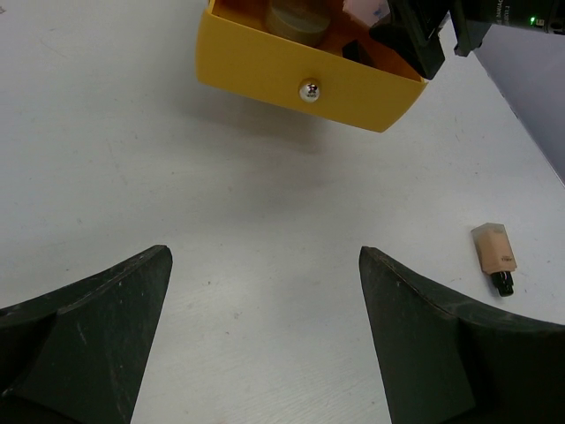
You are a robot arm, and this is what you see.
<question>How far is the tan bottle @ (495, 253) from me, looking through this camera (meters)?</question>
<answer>about 0.474 m</answer>
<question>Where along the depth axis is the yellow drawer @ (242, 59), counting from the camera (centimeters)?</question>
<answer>about 32.5 cm</answer>
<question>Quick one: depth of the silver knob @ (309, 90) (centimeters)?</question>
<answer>about 33.8 cm</answer>
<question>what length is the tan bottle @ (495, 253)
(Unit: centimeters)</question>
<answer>about 10.1 cm</answer>
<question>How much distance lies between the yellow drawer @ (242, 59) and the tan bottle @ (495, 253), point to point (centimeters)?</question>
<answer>about 41.8 cm</answer>
